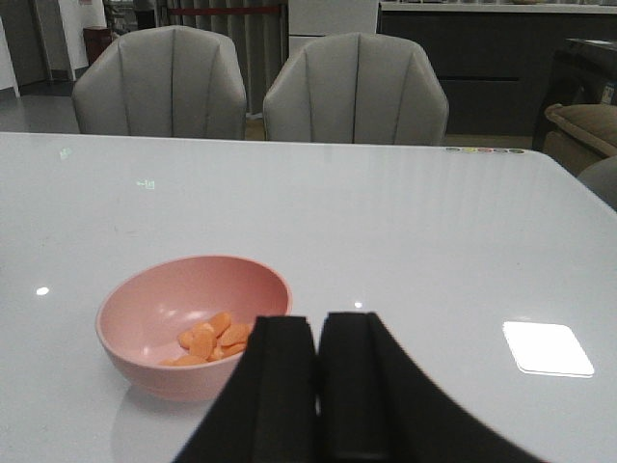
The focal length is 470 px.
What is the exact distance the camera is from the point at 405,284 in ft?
1.550

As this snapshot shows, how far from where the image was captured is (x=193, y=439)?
74 mm

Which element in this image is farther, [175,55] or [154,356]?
[175,55]

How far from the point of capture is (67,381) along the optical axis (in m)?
0.351

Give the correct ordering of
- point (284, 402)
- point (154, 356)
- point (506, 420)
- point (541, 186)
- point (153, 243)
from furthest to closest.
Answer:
point (541, 186), point (153, 243), point (154, 356), point (506, 420), point (284, 402)

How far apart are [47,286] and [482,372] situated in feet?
1.306

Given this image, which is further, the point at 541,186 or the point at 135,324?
the point at 541,186

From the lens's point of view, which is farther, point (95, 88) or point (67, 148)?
point (95, 88)

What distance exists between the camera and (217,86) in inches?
51.36

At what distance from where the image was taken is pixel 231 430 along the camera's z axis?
0.076 metres

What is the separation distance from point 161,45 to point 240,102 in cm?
32.3

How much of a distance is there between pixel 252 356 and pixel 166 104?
1.407 meters

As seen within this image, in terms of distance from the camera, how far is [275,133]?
1.246 m

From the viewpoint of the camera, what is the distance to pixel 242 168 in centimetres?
77.3

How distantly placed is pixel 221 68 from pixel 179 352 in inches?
42.29

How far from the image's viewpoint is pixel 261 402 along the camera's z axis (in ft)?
0.278

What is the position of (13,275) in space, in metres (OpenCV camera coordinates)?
(-0.291, 0.055, 0.477)

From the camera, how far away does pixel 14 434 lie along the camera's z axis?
0.307 meters

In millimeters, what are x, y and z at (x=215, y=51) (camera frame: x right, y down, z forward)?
(-252, -471, 1332)

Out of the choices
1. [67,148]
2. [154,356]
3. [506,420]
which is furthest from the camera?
[67,148]

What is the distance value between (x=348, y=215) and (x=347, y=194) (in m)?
0.070

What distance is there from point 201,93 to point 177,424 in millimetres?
1165

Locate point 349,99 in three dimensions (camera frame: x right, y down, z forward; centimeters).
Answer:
(12.1, -33.4, 131.8)
